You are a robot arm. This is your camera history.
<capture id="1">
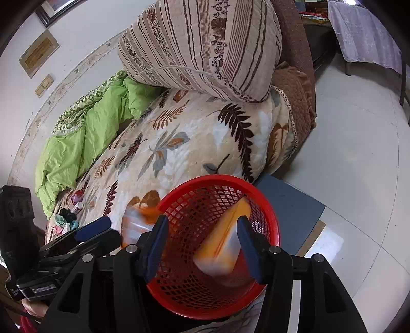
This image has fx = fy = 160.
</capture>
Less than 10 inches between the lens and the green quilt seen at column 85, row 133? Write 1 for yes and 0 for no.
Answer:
0
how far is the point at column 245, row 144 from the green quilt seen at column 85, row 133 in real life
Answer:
33.4 inches.
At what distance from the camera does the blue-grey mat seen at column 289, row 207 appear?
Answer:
12.7 inches.
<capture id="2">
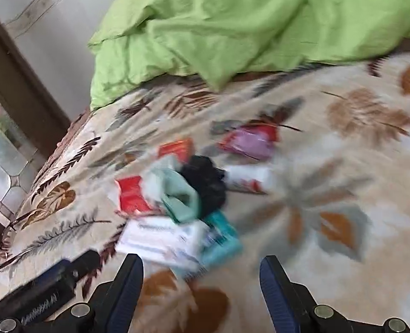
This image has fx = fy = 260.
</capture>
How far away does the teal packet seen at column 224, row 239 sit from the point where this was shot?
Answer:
10.0 inches.
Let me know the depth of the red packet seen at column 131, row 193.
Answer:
12.8 inches.
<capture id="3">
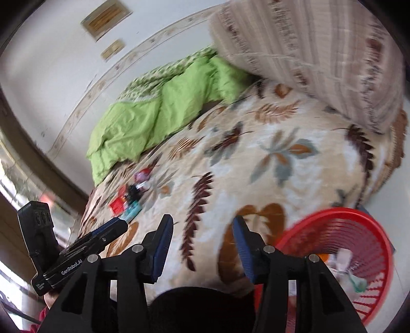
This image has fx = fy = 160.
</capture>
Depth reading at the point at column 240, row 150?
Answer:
15.0 inches.
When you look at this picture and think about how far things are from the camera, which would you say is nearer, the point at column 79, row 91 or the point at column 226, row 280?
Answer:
The point at column 226, row 280.
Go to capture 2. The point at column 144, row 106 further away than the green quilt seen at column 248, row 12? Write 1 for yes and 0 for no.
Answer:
1
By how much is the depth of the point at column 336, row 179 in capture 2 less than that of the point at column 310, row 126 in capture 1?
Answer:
5.4 inches.
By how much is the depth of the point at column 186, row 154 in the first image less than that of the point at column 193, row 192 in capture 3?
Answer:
2.1 inches.
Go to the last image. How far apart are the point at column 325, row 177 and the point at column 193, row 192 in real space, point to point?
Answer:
11.3 inches.
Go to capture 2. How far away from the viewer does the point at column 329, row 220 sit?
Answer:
9.5 inches.
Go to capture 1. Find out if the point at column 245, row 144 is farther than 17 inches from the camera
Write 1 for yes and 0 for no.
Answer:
0
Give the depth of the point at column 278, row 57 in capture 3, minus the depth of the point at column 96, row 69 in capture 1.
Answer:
-15.6 inches.
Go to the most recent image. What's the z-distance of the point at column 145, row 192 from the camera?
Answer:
20.5 inches.
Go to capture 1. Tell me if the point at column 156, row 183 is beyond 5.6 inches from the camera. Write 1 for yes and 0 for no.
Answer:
1
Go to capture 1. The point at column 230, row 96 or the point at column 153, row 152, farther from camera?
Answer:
The point at column 153, row 152.
